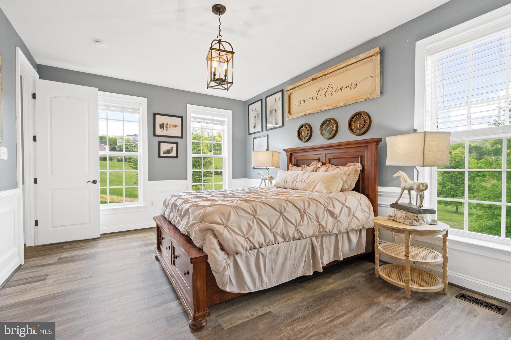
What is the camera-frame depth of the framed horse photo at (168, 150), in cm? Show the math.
Edge pixels: (158, 149), (178, 149)
Real size across the view ≈ 39.1 cm
Size in the image = 178 − 158 = 20 px
Focal length ≈ 230 px
Distance = focal length × real size / size in the image = 230 × 39.1 / 20 = 449.6 cm
